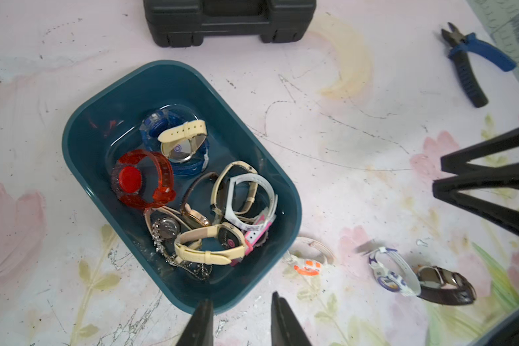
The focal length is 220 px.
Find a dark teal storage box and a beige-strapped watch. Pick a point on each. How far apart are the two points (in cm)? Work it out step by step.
Dark teal storage box: pixel (100, 132), depth ≈ 26.2 cm
Beige-strapped watch: pixel (224, 231), depth ≈ 24.5 cm
Difference in the image plane ≈ 18.1 cm
Depth difference = 26.2 - 24.5 = 1.7 cm
Distance = √(difference in the image plane² + depth difference²) = √(18.1² + 1.7²) = 18.2 cm
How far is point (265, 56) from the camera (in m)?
0.349
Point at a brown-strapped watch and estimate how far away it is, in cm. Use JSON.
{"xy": [433, 277], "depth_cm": 30.0}
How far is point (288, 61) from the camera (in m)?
0.354
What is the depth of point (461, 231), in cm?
33.6
